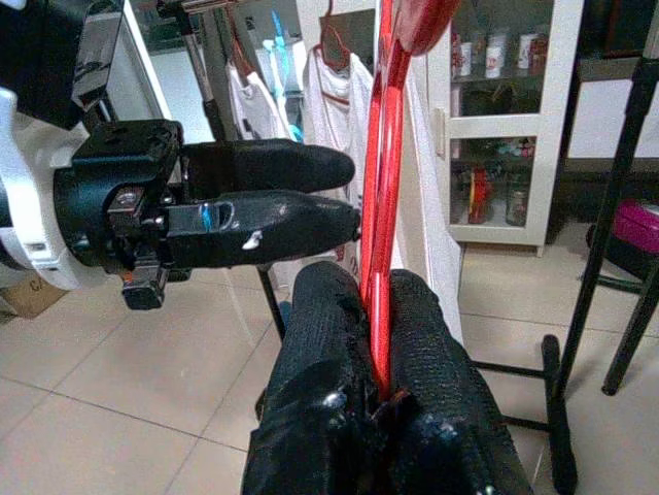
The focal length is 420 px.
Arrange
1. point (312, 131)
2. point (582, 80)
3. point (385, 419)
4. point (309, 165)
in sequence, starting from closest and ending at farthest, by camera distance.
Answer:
1. point (385, 419)
2. point (309, 165)
3. point (312, 131)
4. point (582, 80)

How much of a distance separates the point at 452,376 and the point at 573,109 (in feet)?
4.137

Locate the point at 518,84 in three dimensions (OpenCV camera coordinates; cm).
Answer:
(50.2, -42.1, 109.9)

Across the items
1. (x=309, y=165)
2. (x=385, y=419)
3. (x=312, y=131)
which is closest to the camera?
(x=385, y=419)

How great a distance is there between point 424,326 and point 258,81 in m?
0.644

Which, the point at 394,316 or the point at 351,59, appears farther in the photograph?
the point at 351,59

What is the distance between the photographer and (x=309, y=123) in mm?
800

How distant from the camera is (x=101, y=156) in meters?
0.137

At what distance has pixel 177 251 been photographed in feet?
0.451

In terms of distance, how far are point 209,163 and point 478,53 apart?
1.132m

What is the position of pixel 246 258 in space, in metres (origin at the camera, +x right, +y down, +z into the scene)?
(-0.027, 0.005, 0.137)

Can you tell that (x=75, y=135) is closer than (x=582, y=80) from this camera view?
Yes

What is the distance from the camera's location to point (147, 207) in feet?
0.454

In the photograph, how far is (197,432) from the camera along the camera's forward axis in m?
1.017

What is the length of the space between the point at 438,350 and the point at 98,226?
4.60 inches

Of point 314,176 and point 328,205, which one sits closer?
point 328,205

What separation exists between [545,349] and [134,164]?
43.37 inches

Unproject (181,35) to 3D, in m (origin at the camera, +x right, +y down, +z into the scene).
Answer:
(-0.251, -0.355, 0.711)

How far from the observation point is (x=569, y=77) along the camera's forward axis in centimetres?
103.3

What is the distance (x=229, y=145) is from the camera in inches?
7.02

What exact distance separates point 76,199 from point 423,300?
117mm

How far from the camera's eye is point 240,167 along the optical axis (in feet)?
0.594

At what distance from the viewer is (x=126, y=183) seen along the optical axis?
13.6cm
